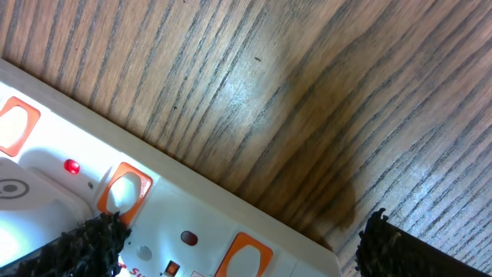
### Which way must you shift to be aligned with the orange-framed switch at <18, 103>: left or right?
Left.

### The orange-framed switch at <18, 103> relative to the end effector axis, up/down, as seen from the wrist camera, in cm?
4.1 cm up.

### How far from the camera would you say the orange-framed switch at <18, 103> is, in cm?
10.3 cm.

